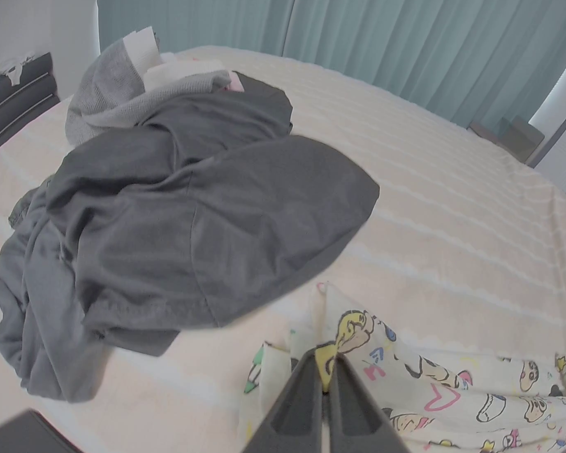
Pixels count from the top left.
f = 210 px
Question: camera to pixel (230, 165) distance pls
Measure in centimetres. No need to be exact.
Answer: 17 centimetres.

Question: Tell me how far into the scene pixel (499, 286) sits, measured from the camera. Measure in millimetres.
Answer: 191 millimetres.

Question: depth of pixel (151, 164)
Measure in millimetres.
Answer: 160 millimetres.

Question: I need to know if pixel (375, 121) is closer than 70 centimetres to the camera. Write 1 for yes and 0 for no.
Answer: 1

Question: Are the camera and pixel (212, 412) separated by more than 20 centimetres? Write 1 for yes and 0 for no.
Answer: 0

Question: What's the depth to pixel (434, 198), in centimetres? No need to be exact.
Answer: 29 centimetres.

